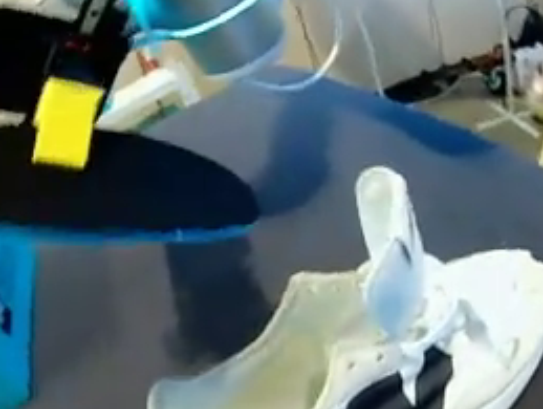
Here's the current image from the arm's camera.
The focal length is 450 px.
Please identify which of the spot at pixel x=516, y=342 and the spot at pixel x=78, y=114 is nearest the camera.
the spot at pixel x=78, y=114
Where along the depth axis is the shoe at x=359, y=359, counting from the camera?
about 204 millimetres
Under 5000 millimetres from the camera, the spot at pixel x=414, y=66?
yes
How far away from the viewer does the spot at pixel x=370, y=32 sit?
about 2324 millimetres
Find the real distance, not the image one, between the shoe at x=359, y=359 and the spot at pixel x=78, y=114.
about 172 millimetres
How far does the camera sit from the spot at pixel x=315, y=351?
about 267 millimetres
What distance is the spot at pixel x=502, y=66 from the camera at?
about 2300 millimetres
